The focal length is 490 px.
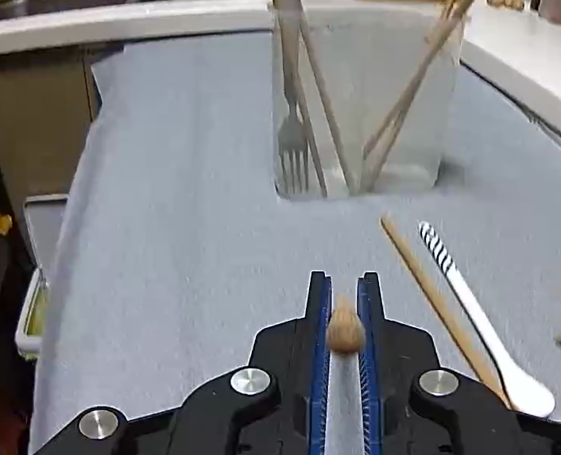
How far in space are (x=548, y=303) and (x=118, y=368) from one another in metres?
0.275

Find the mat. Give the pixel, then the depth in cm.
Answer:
(187, 204), 39.1 cm

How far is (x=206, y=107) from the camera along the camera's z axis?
0.538 m

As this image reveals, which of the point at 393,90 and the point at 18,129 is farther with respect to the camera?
the point at 18,129

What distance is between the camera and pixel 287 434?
7.5 centimetres

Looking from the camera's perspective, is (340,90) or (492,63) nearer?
(340,90)

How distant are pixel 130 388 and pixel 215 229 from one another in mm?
149

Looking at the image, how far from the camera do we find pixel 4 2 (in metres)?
0.993

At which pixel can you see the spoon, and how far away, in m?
(485, 323), 0.278 m

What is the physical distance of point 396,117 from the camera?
373mm

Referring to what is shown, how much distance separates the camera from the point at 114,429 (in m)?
0.072

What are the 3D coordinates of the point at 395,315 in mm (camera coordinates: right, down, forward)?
(70, 56, 296)

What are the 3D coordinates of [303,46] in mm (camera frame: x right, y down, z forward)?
(14, -125, 322)

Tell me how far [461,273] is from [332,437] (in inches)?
6.10

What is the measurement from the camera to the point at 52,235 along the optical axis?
926mm

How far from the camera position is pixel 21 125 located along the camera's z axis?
80.1 centimetres

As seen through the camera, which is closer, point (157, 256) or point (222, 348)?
point (222, 348)

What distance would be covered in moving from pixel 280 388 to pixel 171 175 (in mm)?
364

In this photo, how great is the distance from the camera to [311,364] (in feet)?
0.292
